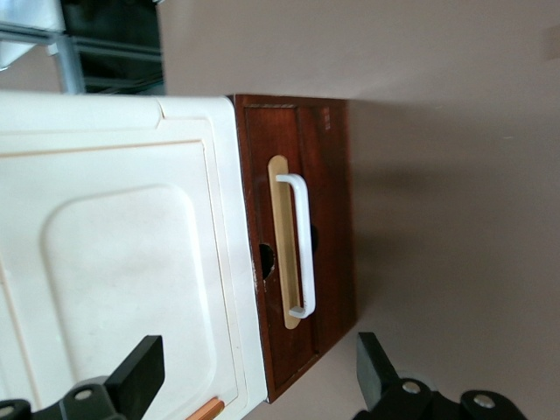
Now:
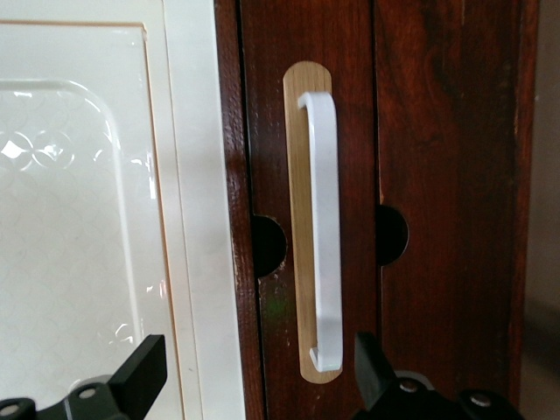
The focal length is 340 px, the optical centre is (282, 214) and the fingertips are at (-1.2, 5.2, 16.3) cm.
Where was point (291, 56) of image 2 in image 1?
[269, 152]
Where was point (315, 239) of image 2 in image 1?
[302, 251]
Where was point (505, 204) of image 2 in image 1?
[346, 212]
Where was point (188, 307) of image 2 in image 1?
[234, 309]
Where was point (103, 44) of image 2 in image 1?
[182, 155]
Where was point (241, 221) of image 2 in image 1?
[255, 249]
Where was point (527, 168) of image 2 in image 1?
[350, 194]
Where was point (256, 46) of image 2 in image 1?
[255, 149]
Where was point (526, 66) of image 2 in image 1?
[347, 148]
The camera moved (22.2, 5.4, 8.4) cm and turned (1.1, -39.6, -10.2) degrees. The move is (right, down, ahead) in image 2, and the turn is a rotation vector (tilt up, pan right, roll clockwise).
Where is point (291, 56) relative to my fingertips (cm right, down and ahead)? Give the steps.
Same point in image 1: (269, 152)
Lens distortion: small
Without the rotation = (269, 152) rotated by (-1.1, 39.6, 10.2) degrees = (556, 167)
Shift in x = 556 - 291 = 265 px
Pixels from centre = 556 - 282 = 274 px
Depth = (focal length * move right - pixels from centre * move ahead) / shift = (340 * 22.2 - 274 * 8.4) / 265 = (7548 - 2301.6) / 265 = 5246.4 / 265 = 19.8 cm
Right of the camera = (x - centre x) * depth / focal length = (291 - 282) * 19.8 / 340 = 0.5 cm
Down from the camera = (y - centre y) * depth / focal length = (56 - 214) * 19.8 / 340 = -9.2 cm
From the fingertips = (right, down, depth) - fingertips = (0.5, -9.2, 19.8) - (-1.2, 5.2, 16.3) = (1.7, -14.4, 3.5) cm
Between the fingers? no
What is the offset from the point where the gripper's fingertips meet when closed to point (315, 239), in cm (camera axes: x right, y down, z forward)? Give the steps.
Same point in image 1: (302, 251)
Lens distortion: small
Without the rotation = (302, 251) rotated by (-1.1, 39.6, 10.2) degrees = (585, 303)
Shift in x = 585 - 315 = 270 px
Pixels from centre = 585 - 282 = 303 px
Depth = (focal length * move right - pixels from centre * move ahead) / shift = (340 * 22.2 - 303 * 8.4) / 270 = (7548 - 2545.2) / 270 = 5002.8 / 270 = 18.5 cm
Right of the camera = (x - centre x) * depth / focal length = (315 - 282) * 18.5 / 340 = 1.8 cm
Down from the camera = (y - centre y) * depth / focal length = (239 - 214) * 18.5 / 340 = 1.4 cm
From the fingertips = (right, down, depth) - fingertips = (1.8, 1.4, 18.5) - (-1.2, 5.2, 16.3) = (3.0, -3.8, 2.2) cm
Between the fingers? no
